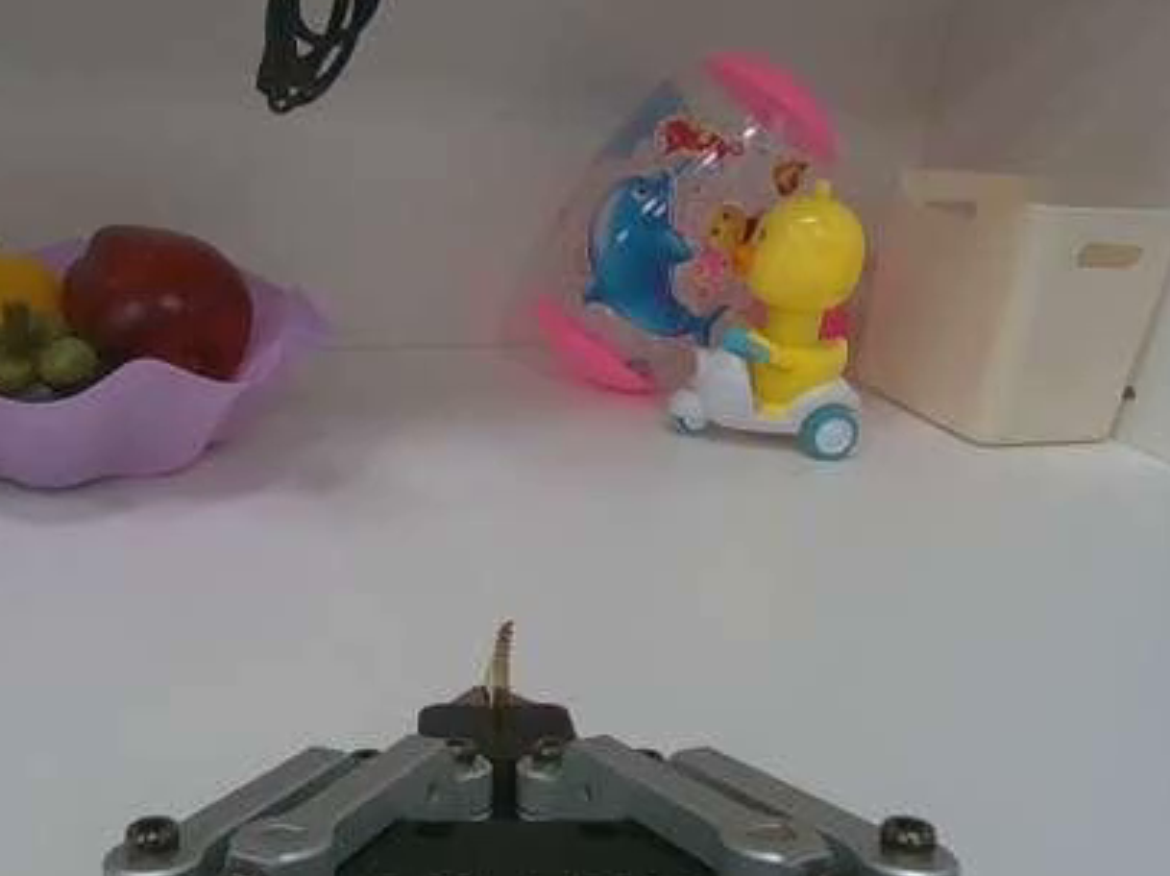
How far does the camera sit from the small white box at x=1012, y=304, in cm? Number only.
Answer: 53.7
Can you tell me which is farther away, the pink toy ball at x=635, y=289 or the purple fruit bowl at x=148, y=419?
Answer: pink toy ball
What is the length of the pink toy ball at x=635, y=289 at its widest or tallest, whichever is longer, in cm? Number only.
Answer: 17.8
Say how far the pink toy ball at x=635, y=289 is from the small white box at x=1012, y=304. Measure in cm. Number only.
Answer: 18.1
